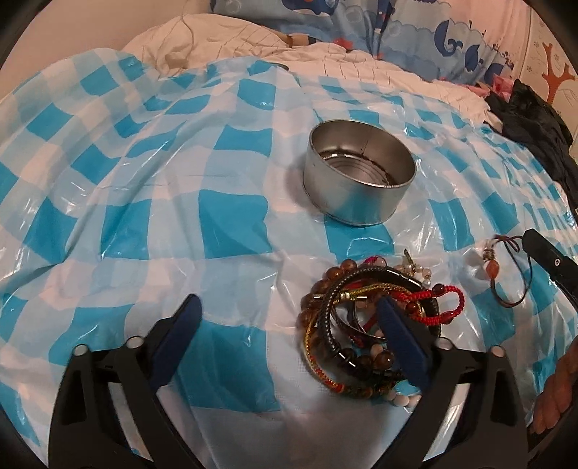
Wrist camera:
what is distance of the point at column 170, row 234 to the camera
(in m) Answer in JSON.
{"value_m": 0.159}
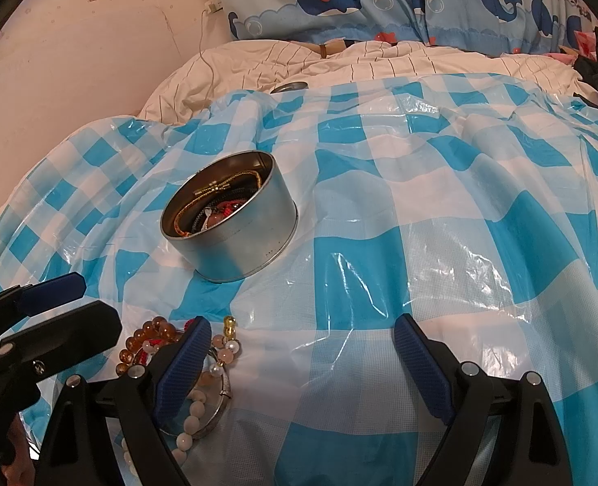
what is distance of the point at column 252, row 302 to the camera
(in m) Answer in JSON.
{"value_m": 0.146}
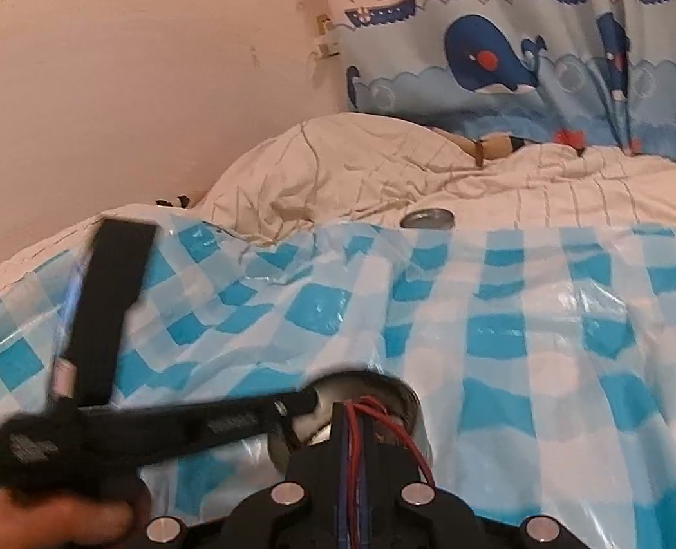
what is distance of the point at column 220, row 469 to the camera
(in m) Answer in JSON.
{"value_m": 0.252}
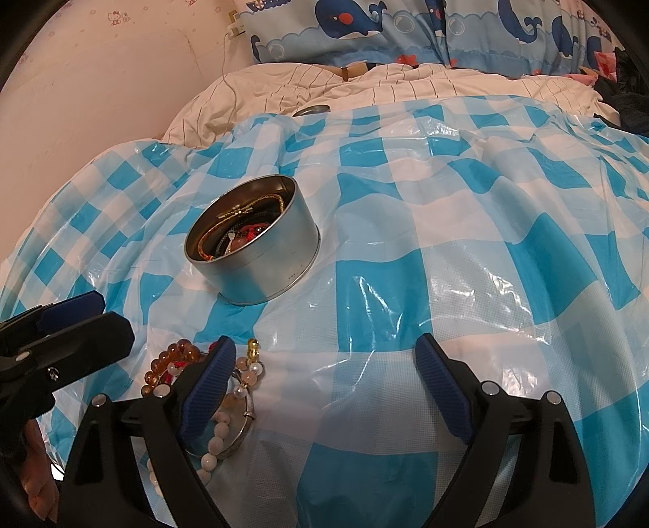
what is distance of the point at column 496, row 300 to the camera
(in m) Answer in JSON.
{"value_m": 0.105}
